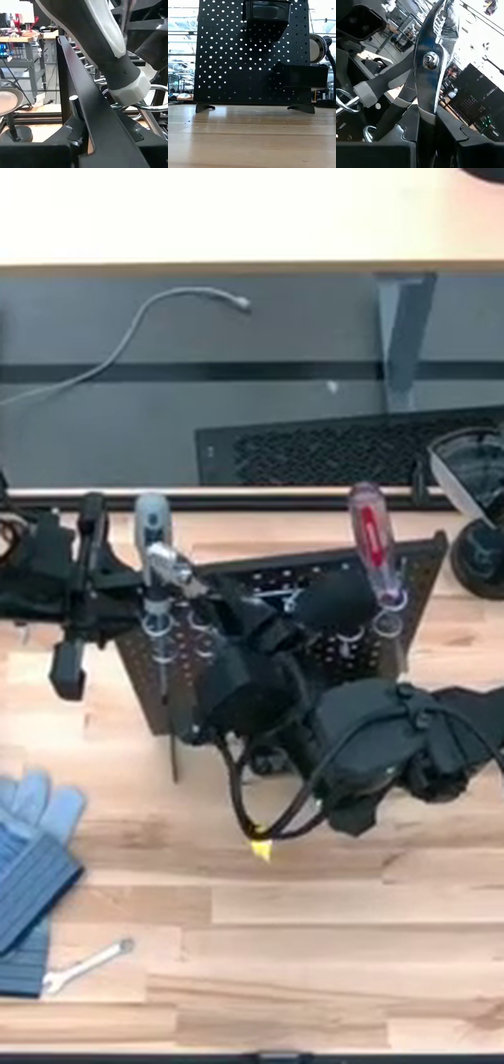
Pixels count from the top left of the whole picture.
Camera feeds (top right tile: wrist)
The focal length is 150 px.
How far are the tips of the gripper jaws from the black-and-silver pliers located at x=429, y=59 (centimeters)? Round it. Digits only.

4

